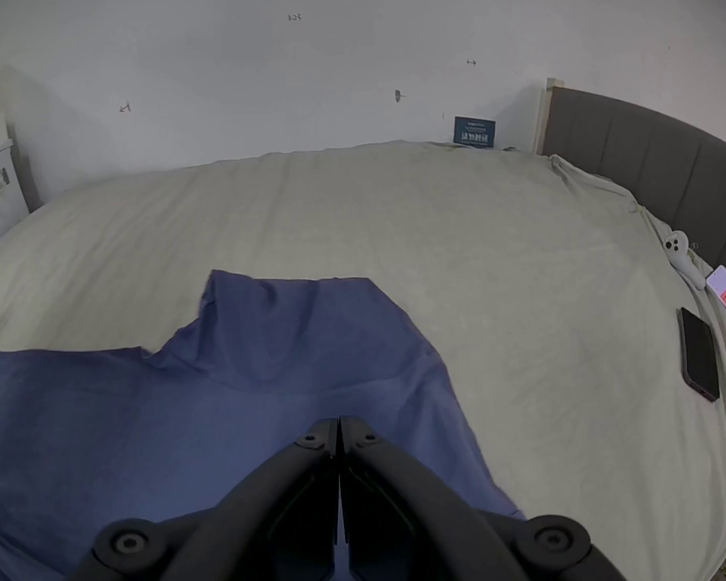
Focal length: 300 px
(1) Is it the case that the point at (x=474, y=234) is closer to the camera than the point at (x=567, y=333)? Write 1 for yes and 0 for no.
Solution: 0
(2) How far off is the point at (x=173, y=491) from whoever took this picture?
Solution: Roughly 14.4cm from the viewpoint.
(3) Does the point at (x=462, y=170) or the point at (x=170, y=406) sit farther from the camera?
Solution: It would be the point at (x=462, y=170).
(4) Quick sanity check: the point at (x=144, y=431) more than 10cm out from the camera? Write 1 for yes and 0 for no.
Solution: 1
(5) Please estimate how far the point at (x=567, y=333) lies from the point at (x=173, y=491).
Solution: I get 37.5cm.
